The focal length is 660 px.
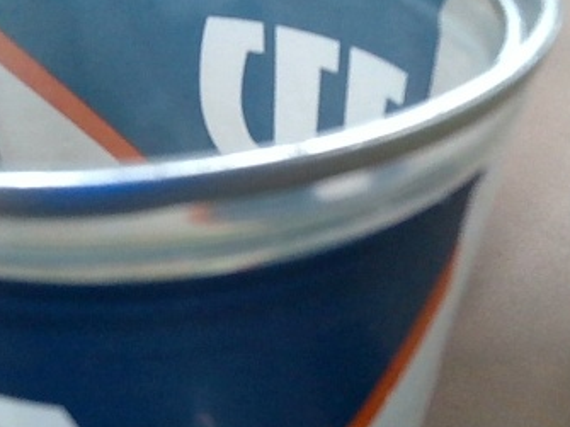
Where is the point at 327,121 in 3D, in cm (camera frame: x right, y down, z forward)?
(0.9, -1.9, 13.7)

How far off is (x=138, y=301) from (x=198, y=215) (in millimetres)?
11

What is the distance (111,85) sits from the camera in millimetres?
141

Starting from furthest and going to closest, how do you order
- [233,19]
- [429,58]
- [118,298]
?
[233,19]
[429,58]
[118,298]

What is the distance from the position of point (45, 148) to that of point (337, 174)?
9.5cm

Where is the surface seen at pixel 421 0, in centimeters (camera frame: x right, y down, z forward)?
(2.3, -3.6, 11.5)

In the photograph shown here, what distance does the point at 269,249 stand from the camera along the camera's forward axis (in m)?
0.064

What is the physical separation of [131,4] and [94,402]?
0.091 meters

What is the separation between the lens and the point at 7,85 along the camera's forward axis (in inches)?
5.10

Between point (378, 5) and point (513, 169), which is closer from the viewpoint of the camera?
point (378, 5)

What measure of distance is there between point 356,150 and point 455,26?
5.4 centimetres

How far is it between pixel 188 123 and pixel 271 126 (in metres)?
0.019

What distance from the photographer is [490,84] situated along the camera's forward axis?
76 mm

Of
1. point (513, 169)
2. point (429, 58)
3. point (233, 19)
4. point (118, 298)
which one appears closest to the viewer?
point (118, 298)

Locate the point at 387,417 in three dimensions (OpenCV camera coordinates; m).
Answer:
(0.013, 0.027, 0.088)

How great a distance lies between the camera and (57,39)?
131 millimetres

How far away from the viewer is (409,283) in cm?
7.7

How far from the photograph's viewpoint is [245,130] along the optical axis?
14.6 cm

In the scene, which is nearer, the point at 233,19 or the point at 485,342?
the point at 233,19

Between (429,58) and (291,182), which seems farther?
(429,58)

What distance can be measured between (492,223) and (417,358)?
319mm

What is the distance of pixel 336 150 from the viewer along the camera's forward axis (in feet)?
0.207

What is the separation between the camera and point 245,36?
0.447 feet
